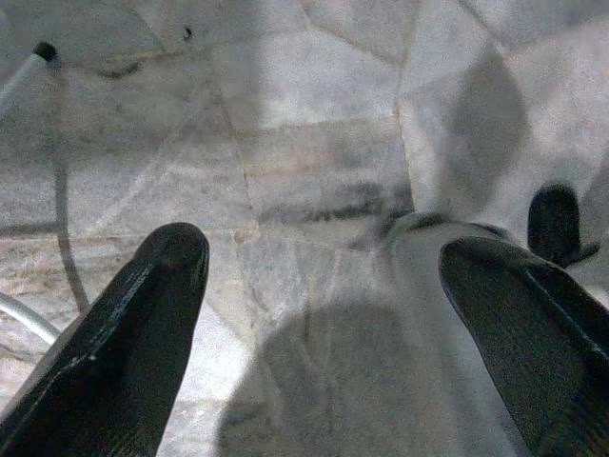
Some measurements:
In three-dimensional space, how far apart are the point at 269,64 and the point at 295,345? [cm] Around 46.3cm.
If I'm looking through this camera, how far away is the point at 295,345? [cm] About 65.1cm.
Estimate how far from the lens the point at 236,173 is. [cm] That's 64.0cm.
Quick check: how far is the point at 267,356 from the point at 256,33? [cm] My estimate is 53.2cm.
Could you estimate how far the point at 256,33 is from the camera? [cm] Roughly 61.6cm from the viewpoint.
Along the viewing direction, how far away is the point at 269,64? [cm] Somewhere near 61.9cm.
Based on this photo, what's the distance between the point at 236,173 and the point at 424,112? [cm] Around 31.6cm, point to point.
